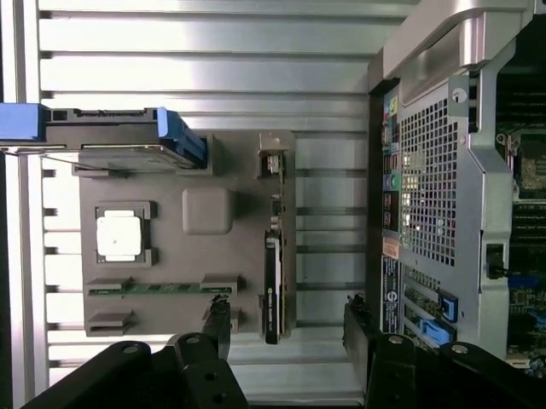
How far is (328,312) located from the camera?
356 millimetres

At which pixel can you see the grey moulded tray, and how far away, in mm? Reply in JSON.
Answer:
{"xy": [180, 255], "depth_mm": 343}

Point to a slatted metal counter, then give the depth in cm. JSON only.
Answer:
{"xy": [212, 76], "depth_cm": 34.4}

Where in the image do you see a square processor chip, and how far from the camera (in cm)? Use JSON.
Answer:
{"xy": [119, 235], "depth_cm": 32.4}

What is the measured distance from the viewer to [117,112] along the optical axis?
0.628 feet

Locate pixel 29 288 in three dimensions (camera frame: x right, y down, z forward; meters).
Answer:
(-0.255, 0.084, 0.349)

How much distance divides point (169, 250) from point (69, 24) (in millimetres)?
256

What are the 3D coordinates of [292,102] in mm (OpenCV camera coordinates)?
(21, -109, 346)

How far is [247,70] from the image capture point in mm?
344

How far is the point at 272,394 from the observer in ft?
1.18

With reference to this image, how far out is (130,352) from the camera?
96mm

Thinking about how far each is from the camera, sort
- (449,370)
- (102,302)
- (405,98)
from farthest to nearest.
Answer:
1. (102,302)
2. (405,98)
3. (449,370)

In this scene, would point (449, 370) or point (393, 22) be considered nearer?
point (449, 370)

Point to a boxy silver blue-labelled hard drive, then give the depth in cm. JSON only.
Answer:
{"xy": [128, 144], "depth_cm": 19.1}

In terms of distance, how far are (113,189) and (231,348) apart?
0.21 metres

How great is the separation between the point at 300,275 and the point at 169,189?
0.16 m

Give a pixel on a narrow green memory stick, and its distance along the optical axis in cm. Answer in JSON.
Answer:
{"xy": [161, 288], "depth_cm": 33.0}

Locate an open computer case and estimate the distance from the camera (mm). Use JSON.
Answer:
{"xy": [435, 179], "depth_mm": 237}

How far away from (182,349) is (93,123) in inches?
5.84

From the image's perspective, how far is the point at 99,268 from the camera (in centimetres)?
33.6

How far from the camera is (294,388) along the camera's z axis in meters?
0.36

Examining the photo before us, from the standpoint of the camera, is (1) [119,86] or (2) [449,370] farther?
(1) [119,86]

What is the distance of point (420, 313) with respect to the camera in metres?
0.27
